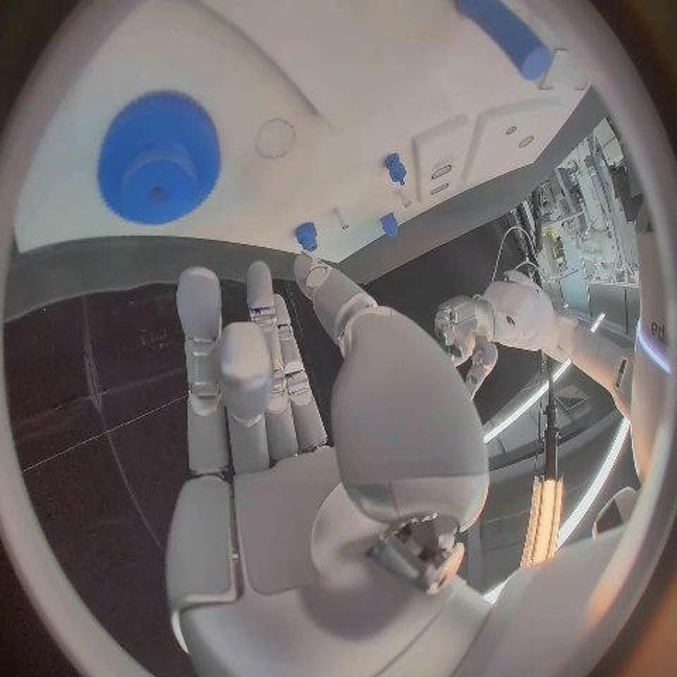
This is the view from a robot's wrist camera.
distance from camera to the surface at (461, 189) ... 8.3 inches
the surface at (193, 182)-to-surface at (361, 182) depth gap ... 3.5 inches
the surface at (387, 131) range from camera ... 4.0 inches
the surface at (216, 255) z distance from camera ... 6.3 inches
range to the surface at (309, 325) ... 37.3 inches
